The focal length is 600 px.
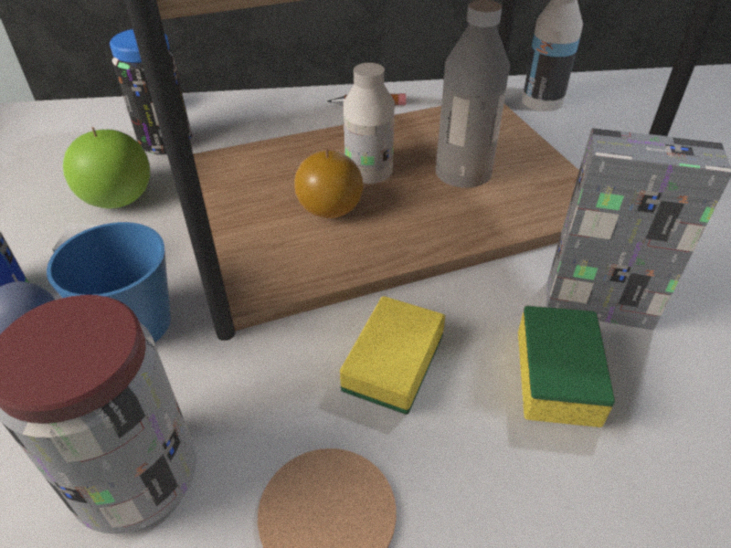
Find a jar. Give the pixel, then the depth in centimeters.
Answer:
[96,412], 30.8 centimeters

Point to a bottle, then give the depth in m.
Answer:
(472, 100), 0.569 m

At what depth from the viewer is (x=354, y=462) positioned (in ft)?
1.379

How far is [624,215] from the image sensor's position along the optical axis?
0.442 metres

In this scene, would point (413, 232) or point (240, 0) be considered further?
point (413, 232)

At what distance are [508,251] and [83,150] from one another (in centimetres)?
42.9

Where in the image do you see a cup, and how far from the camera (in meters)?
[116,268], 0.516 meters

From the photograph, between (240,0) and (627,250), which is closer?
(240,0)

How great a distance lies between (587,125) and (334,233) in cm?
38.9

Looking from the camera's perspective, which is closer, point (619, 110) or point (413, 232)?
point (413, 232)

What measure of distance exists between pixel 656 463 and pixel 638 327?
0.426ft

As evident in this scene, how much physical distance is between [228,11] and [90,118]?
1.098 feet

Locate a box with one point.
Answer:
(634,224)

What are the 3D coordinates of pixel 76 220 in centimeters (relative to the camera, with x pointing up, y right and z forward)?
(5.6, -30.4, 62.6)

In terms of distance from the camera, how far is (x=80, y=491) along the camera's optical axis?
0.344 m

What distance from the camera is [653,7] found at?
1055 millimetres

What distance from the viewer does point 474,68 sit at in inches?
21.71

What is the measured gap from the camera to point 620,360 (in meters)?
0.490

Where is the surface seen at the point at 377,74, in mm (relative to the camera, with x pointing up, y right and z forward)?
(193, 12, 576)

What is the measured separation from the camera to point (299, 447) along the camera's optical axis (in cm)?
43.3

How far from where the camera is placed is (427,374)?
481 mm
